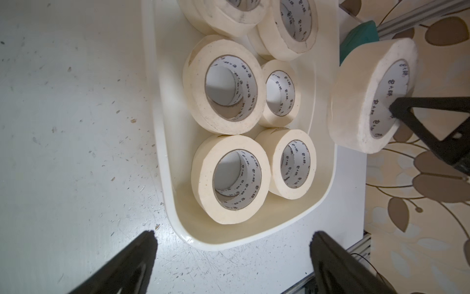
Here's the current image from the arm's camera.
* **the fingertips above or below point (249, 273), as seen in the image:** above
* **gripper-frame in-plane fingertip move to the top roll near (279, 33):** right: 71 mm, up: 120 mm
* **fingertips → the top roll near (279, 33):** 278 mm
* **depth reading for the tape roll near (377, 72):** 159 mm
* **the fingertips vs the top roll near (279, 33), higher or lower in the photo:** lower
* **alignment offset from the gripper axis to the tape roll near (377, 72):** right: 139 mm, up: 76 mm
